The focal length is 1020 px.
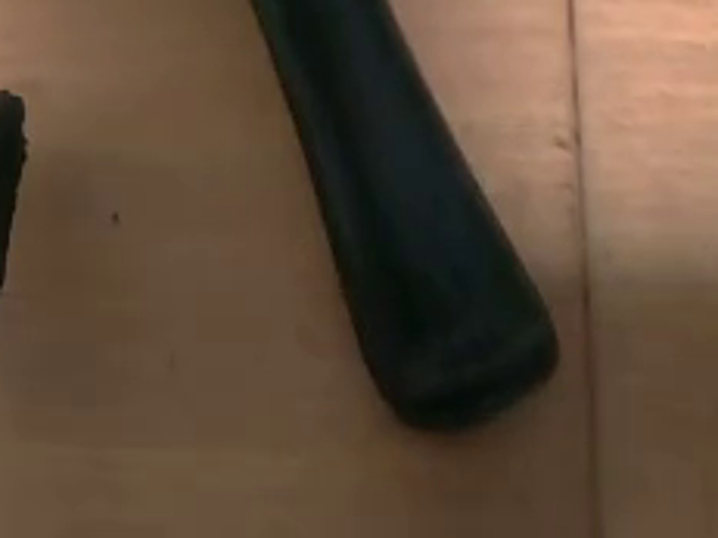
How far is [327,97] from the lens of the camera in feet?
0.45

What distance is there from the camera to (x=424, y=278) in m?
0.13

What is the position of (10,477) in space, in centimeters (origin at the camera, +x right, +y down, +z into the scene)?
(-4.5, 2.6, 13.4)

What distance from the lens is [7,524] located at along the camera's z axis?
5.21 inches

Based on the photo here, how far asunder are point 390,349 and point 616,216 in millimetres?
41

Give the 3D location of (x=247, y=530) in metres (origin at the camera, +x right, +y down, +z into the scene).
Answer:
(-0.014, 0.033, 0.133)

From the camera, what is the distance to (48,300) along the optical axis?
0.461 ft

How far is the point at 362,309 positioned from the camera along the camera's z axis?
133 millimetres

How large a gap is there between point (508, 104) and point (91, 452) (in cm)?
7.7

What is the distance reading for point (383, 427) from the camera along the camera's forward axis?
5.41 inches

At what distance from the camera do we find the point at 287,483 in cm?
13.5

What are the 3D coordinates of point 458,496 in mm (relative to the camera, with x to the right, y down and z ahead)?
(13, 29, 136)

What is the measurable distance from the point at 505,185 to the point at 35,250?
0.07 m

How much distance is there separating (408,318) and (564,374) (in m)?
0.03

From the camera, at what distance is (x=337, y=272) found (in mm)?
137

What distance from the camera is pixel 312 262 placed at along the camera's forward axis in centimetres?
14.3

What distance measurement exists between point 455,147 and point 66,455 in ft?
0.21
